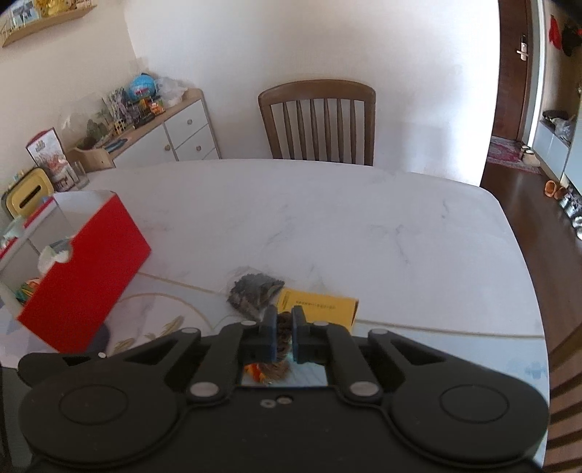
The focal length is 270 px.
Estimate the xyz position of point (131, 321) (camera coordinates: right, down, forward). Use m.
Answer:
(-0.190, 0.091, 0.288)

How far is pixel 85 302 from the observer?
26.3cm

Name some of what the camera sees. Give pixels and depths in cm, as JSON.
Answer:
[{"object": "red open box", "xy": [87, 276], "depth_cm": 26.5}]

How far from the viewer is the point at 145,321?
285 millimetres

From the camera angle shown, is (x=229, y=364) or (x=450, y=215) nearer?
(x=229, y=364)

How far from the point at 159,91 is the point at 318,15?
76.4 centimetres

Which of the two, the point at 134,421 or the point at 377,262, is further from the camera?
the point at 377,262

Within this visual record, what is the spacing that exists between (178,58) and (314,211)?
115.3 centimetres

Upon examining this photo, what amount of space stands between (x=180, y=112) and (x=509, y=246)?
1.167m

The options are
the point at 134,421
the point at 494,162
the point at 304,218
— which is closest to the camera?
the point at 134,421

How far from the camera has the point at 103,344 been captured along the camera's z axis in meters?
0.266

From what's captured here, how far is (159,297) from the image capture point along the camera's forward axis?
308 mm

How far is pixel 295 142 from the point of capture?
42.69 inches

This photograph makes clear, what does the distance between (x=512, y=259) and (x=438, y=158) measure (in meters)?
0.923

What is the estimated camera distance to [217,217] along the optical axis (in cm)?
40.0

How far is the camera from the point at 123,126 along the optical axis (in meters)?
0.940

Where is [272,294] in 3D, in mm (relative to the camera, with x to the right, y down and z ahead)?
(-13, 46, 267)

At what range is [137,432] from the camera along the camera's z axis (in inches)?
1.47
